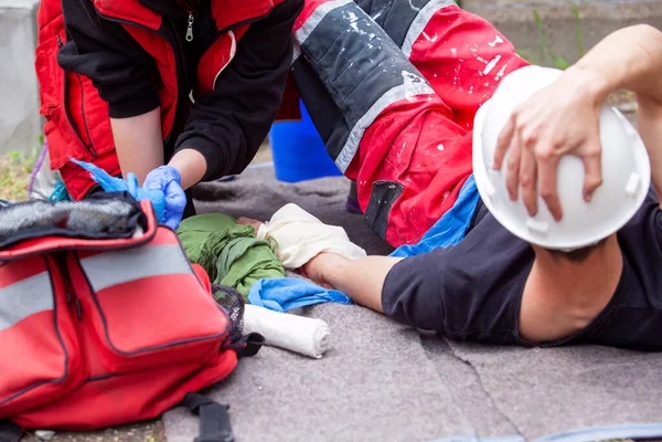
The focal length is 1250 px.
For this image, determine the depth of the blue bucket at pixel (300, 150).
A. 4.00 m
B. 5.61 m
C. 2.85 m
C
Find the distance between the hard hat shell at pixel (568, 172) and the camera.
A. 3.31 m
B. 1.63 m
B
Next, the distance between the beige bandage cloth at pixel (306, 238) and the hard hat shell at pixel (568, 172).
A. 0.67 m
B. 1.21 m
A
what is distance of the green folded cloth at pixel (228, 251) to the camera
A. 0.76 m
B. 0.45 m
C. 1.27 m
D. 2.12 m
D
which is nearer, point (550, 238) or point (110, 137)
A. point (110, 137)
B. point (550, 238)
B
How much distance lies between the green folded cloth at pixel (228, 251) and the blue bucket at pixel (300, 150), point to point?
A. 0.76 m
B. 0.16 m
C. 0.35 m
A
